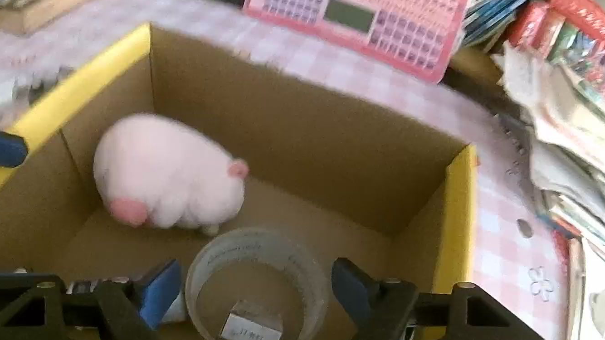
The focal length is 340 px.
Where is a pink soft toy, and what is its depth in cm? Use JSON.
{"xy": [158, 173], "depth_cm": 20.2}
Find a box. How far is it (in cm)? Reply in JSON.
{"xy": [352, 179], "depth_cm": 24.6}
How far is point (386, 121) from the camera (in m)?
0.201
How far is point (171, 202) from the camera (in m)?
0.206
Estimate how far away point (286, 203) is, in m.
0.284
